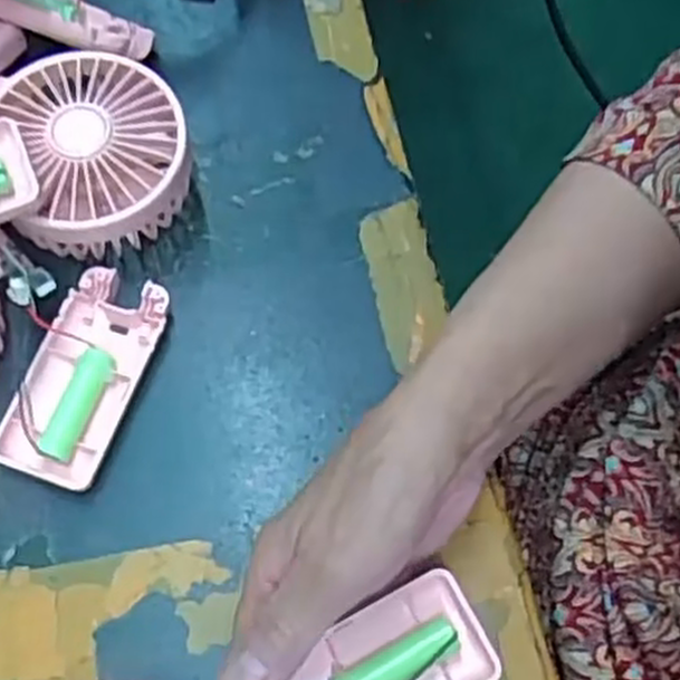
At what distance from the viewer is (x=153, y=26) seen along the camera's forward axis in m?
0.459

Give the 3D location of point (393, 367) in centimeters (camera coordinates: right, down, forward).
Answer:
(2.3, 1.2, 38.8)

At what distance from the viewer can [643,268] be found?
0.340m

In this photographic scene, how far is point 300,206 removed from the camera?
0.421 metres

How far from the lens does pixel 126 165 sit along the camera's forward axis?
1.249 feet

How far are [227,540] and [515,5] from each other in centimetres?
125.2

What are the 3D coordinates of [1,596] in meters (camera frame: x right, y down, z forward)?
(-0.135, 0.102, 0.347)

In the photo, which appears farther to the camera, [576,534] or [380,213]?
[380,213]

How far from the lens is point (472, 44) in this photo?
1.435 m

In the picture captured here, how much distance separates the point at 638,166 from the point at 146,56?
0.800 feet

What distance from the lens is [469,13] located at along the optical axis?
57.29 inches

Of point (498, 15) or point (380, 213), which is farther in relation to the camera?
point (498, 15)

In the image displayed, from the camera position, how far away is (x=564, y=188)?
13.86 inches

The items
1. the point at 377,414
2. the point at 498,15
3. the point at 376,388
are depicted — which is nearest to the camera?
the point at 377,414

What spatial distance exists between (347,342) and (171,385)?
0.079m

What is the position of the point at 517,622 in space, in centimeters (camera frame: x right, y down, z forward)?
(7.0, 11.2, 34.8)

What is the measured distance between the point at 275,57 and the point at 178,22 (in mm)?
56

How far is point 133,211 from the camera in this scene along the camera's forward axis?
0.368 m

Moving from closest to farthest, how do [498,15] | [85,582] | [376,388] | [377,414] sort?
[377,414]
[85,582]
[376,388]
[498,15]

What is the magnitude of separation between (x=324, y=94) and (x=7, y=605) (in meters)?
0.276

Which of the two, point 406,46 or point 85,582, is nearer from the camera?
point 85,582

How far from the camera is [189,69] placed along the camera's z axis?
453mm

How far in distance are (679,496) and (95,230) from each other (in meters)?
0.254
